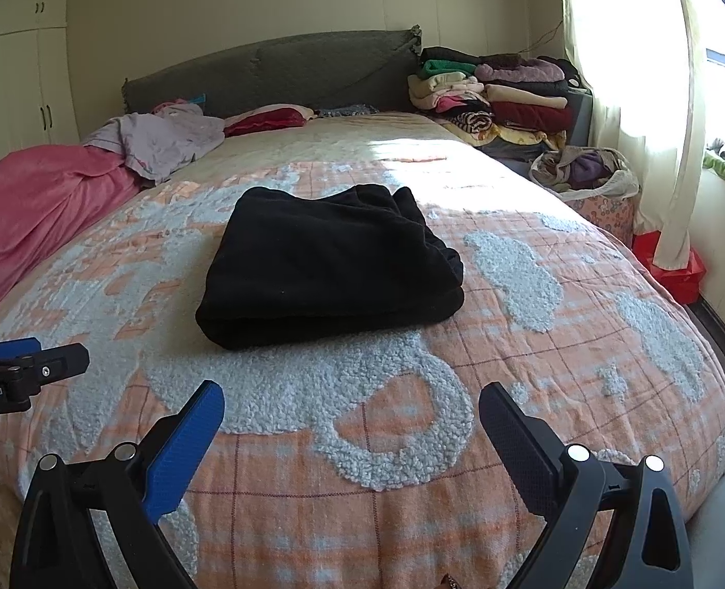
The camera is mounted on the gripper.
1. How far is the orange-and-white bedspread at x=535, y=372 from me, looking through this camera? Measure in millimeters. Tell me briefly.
From the lens, the orange-and-white bedspread at x=535, y=372 is about 202 millimeters away.
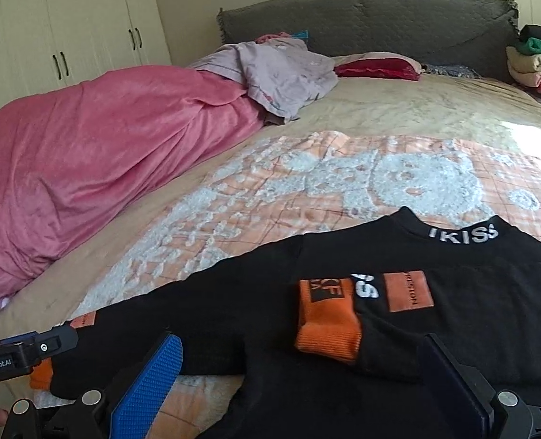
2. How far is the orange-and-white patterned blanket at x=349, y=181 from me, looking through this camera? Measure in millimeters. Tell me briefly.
From the lens, the orange-and-white patterned blanket at x=349, y=181 is about 462 millimeters away.
